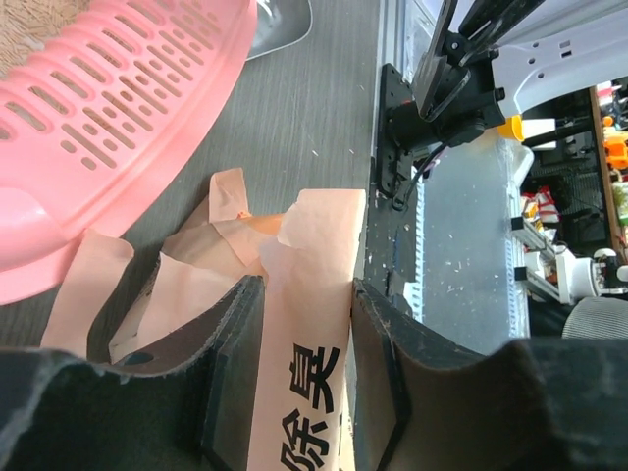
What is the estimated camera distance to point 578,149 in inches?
128.86

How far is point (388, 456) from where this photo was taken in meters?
0.08

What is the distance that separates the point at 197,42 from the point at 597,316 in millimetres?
1020

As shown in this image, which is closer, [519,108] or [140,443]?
[140,443]

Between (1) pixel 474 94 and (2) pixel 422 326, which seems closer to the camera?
(2) pixel 422 326

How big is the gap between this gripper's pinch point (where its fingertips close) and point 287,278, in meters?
0.009

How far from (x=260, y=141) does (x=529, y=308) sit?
866mm

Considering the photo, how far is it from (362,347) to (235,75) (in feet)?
0.63

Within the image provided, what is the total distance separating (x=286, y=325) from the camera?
145 mm

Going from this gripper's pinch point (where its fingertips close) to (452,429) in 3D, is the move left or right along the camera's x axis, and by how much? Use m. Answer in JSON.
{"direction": "right", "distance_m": 0.021}

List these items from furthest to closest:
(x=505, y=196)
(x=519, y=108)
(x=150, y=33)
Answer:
1. (x=505, y=196)
2. (x=519, y=108)
3. (x=150, y=33)

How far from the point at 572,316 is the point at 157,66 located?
3.396 ft

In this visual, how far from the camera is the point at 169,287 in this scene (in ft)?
0.54

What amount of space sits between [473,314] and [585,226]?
127.67 inches

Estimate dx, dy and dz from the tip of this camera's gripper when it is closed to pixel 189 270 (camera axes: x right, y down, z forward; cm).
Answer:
(-5.0, -0.4, 1.5)

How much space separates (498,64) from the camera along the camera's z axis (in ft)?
1.34

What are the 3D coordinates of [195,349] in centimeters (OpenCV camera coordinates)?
(-2.4, 2.3, 7.8)

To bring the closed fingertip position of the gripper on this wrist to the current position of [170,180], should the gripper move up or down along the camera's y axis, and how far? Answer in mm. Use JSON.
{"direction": "up", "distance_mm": 48}

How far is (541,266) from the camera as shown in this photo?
3.055 feet

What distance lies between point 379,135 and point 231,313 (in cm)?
44.7

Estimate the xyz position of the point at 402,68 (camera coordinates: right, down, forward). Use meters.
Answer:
(0.135, -0.261, 0.590)

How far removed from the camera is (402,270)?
50.0 centimetres

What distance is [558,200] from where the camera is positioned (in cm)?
345.4

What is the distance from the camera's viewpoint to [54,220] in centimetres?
14.5

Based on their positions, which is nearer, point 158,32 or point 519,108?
point 158,32

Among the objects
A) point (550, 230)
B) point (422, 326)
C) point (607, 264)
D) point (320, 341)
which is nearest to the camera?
point (422, 326)

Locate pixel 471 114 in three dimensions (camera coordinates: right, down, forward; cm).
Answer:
(17.5, -13.8, 42.8)
